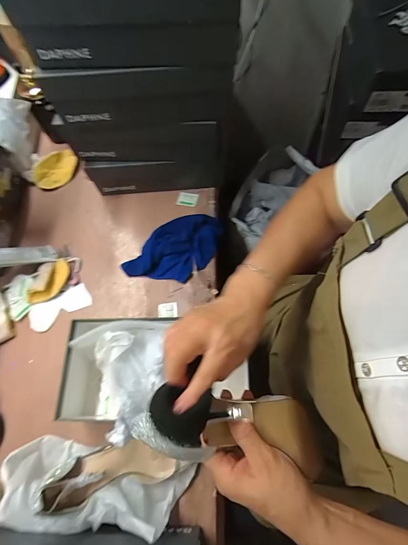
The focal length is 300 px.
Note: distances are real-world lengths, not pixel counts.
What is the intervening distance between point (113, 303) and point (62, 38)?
431 mm

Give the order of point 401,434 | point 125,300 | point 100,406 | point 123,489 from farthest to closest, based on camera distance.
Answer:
1. point 125,300
2. point 100,406
3. point 123,489
4. point 401,434

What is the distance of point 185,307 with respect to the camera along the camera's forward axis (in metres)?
0.589

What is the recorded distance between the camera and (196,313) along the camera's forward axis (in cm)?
31.8

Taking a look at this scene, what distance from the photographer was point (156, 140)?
0.557m

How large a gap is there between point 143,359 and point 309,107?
104.1 cm

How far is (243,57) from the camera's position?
0.825 meters

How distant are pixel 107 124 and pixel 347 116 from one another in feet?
1.842

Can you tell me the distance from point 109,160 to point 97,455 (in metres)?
0.537

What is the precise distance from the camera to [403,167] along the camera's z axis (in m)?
0.248

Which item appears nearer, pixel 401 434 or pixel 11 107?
pixel 401 434

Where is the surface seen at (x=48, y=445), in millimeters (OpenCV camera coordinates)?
(-260, 288, 494)

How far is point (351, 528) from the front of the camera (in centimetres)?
27.8

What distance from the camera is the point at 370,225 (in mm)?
277

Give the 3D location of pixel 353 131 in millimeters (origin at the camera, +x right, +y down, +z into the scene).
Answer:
(374, -351, 740)

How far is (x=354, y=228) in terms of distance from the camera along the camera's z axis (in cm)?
29.7

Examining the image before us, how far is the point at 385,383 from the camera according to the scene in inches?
10.20

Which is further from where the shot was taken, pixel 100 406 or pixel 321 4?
pixel 321 4

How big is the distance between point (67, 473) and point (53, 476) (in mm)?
23

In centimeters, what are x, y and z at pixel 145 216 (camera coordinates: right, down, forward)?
(-13.5, -12.8, 68.2)

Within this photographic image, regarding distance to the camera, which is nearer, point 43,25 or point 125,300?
point 43,25

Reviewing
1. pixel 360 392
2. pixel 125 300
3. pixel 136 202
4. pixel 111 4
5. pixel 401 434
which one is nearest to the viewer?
pixel 401 434

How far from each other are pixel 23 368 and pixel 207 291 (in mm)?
381
